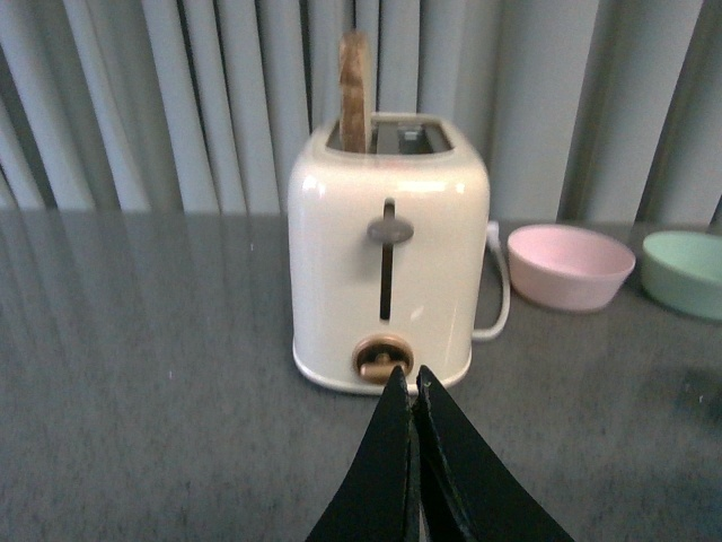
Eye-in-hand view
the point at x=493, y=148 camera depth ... 59.6 centimetres.
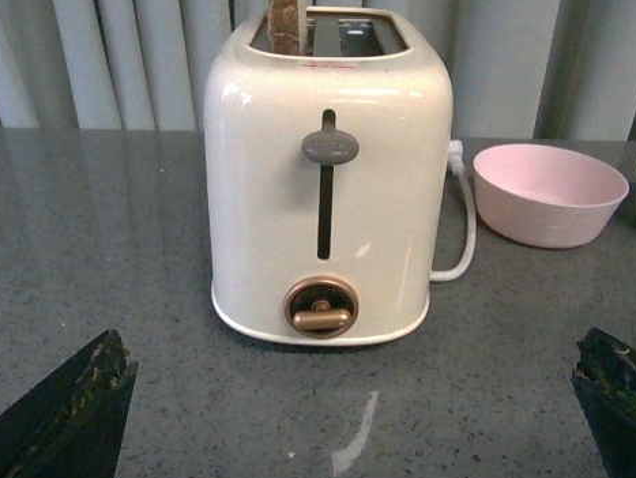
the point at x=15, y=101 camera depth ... 59.1 centimetres.
